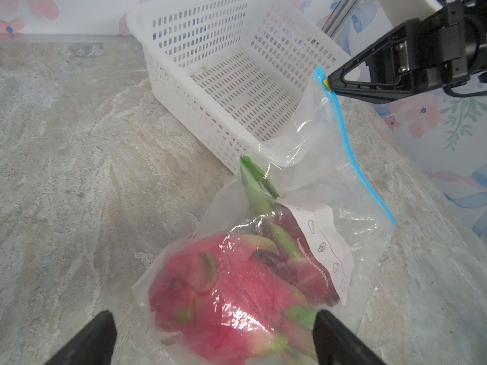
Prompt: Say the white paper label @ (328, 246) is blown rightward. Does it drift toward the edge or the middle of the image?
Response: The edge

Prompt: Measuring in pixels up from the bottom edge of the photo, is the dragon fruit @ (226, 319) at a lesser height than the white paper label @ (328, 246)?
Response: Yes

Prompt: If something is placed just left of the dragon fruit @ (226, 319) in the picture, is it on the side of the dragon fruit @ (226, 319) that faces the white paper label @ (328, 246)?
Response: No

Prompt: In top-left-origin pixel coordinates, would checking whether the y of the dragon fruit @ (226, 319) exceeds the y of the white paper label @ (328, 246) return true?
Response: Yes

